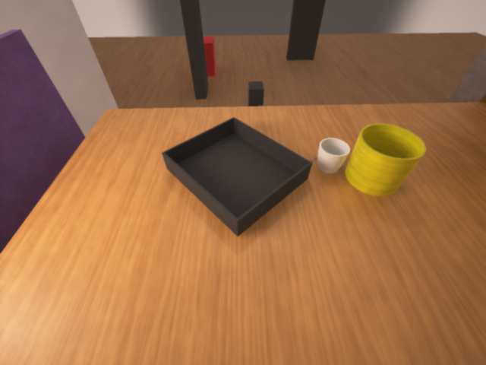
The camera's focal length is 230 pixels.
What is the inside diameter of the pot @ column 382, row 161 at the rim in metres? Roughly 0.104 metres.
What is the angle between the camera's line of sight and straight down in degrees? Roughly 43°.
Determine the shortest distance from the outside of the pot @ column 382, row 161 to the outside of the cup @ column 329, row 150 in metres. Roughly 0.006 metres.
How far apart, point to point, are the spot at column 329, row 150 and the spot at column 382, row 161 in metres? Roughly 0.131 metres.
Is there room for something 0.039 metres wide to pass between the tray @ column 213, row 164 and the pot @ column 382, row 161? Yes.
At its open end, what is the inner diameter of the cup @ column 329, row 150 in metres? Roughly 0.056 metres.
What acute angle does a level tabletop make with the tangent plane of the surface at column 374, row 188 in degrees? Roughly 88°.
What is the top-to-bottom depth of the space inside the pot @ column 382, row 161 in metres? Roughly 0.090 metres.
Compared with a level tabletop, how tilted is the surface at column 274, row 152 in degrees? Roughly 89°.
